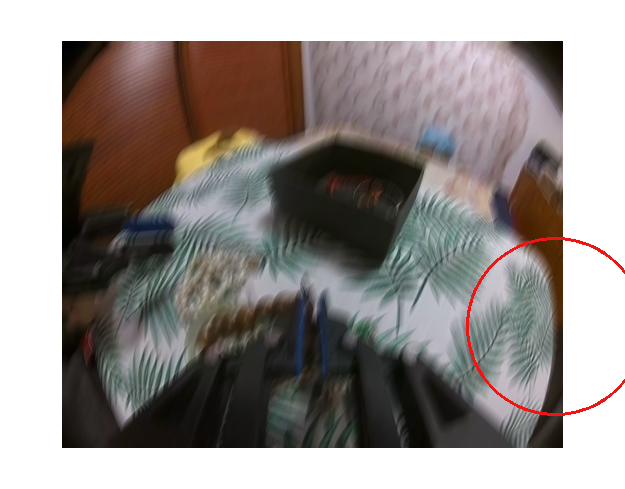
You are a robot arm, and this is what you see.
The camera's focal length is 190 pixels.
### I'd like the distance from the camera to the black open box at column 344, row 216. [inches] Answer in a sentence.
The camera depth at the black open box at column 344, row 216 is 5.8 in.

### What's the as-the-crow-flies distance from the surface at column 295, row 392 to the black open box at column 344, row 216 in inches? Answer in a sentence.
The black open box at column 344, row 216 lies at a distance from the surface at column 295, row 392 of about 5.3 in.

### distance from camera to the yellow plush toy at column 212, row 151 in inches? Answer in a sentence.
The yellow plush toy at column 212, row 151 is at a depth of 22.4 in.

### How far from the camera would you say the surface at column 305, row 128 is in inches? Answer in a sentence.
The camera depth at the surface at column 305, row 128 is 76.0 in.

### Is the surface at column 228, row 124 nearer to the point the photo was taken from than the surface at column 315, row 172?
No

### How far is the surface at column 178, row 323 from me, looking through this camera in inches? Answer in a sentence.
From where the picture was taken, the surface at column 178, row 323 is about 5.2 in away.

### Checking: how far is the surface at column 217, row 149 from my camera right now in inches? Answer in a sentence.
The surface at column 217, row 149 has a depth from the camera of 22.6 in.

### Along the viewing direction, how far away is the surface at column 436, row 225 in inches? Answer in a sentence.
Seen from the camera, the surface at column 436, row 225 lies at a depth of 7.6 in.

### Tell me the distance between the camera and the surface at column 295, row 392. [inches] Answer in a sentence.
From the viewpoint of this photo, the surface at column 295, row 392 is 4.0 in away.

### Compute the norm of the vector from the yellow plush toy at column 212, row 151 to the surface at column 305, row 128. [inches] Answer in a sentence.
The estimated distance from the surface at column 305, row 128 to the yellow plush toy at column 212, row 151 is 69.5 in.

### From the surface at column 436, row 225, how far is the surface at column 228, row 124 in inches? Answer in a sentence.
The surface at column 228, row 124 lies at a distance from the surface at column 436, row 225 of about 39.9 in.

